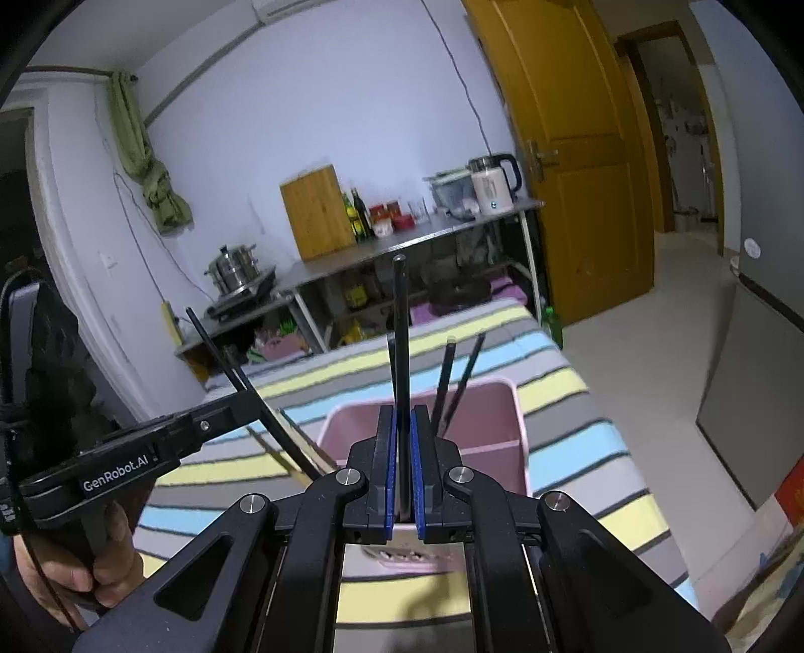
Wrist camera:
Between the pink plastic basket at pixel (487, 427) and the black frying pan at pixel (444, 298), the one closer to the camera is the pink plastic basket.
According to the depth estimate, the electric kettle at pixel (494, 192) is 1.09 metres from the camera.
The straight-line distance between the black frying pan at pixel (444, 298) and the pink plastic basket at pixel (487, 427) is 1.21 metres.
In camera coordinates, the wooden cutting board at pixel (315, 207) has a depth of 1.44 metres.
